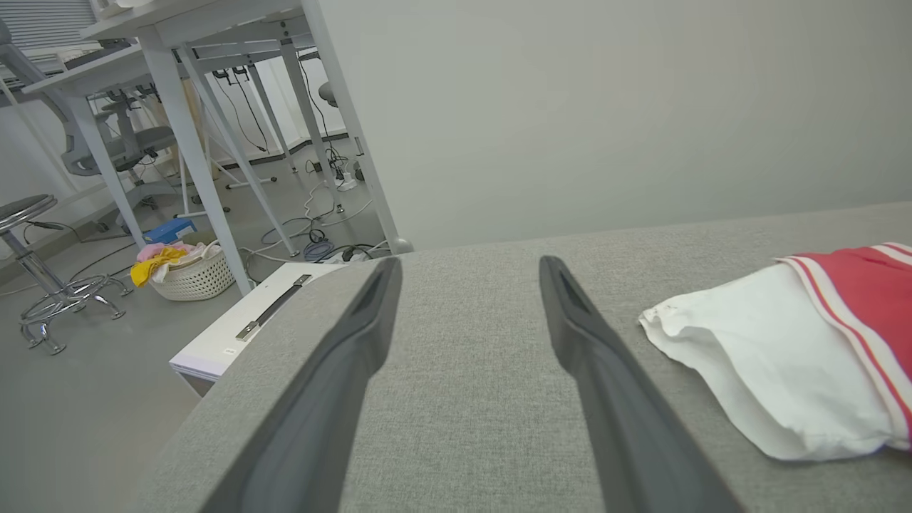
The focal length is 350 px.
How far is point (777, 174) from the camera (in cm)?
51.2
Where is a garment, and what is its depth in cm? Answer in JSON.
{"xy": [140, 273], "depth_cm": 105.3}
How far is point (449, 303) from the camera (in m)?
0.31
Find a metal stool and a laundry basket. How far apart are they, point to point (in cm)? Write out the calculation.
Metal stool: at (68, 296), depth ≈ 117.3 cm
Laundry basket: at (194, 282), depth ≈ 110.2 cm
Gap across the image ≈ 55.0 cm
Depth gap = 117.3 − 110.2 = 7.1 cm
Total distance = √(gap across the image² + depth gap²) = √(55.0² + 7.1²) = 55.5 cm
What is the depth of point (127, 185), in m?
2.29
